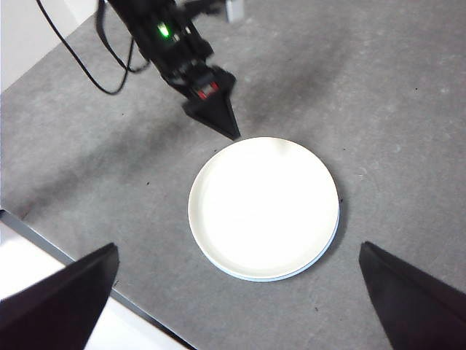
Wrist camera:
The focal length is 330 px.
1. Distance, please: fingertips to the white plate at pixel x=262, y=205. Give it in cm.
34.5 centimeters
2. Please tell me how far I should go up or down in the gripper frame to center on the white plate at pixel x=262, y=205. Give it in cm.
13.8 centimeters down
